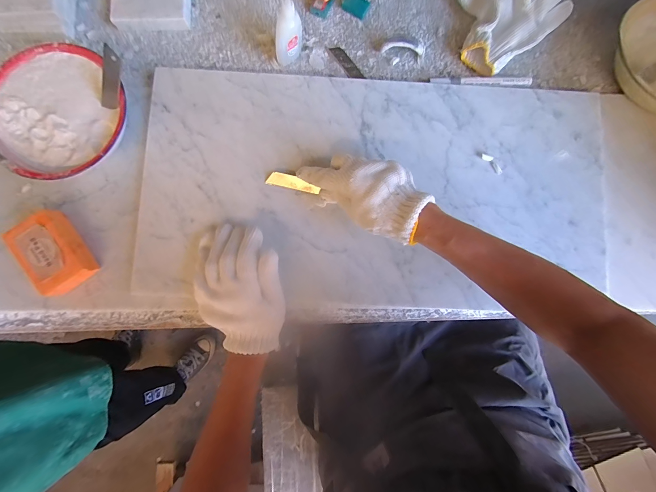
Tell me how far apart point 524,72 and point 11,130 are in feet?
2.315

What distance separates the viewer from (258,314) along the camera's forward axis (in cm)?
31.7

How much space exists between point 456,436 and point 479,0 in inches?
23.94

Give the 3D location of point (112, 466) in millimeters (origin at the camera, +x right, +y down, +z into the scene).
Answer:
(-907, 929, 1189)

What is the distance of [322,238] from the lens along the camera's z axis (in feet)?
1.204

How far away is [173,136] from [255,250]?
8.00 inches

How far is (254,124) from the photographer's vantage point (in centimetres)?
38.3

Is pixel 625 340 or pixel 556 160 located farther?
pixel 556 160

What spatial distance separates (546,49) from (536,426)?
0.565m

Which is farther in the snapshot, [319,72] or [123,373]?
[123,373]

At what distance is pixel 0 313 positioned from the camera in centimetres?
36.8

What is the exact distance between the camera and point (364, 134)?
0.384 m

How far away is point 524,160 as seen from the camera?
387mm

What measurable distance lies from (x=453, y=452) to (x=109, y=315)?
0.461m

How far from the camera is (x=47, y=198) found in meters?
0.379

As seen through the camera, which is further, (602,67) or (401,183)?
(602,67)

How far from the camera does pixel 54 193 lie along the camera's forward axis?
1.254ft

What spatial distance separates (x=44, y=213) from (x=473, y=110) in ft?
1.876

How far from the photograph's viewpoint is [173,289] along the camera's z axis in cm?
35.5

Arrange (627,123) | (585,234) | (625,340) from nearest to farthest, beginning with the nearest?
(625,340)
(585,234)
(627,123)

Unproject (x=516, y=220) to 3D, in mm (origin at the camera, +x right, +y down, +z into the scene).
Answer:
(253, -35, 382)

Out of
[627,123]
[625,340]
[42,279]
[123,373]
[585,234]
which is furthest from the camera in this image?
[123,373]

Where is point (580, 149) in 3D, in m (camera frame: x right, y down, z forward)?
(0.350, -0.134, 0.393)
